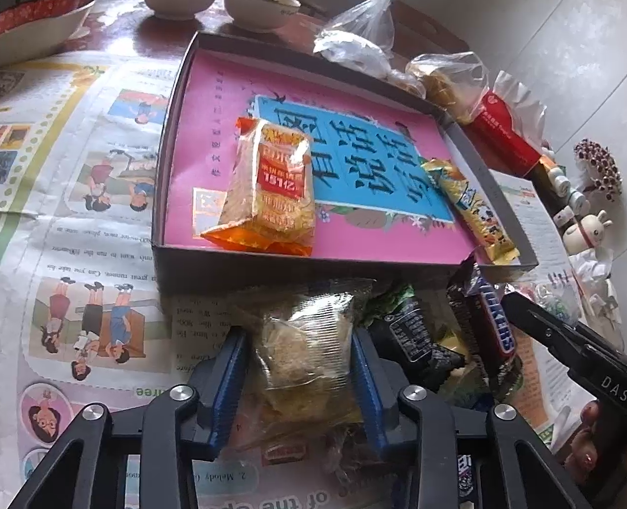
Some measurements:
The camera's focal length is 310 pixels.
[request] what depth is the point at [222, 21] at
Give it in cm.
[reply] Approx. 34.4cm.
[request] The point at [183, 205] is how far from the camera (cm)?
[reply] Approx. 14.4cm.
[request] Quick sanity check: the point at [70, 173] more than 30cm out from the camera? (yes/no)
[reply] No.
[request] How far is the point at [208, 293] from me, looking through this camera (cm)?
[reply] Approx. 13.6cm.
[request] Which is the far one, the point at [430, 83] or the point at [288, 225]?
[reply] The point at [430, 83].
[request] What's the depth to the point at [390, 170] (cm)?
[reply] Approx. 24.4cm.
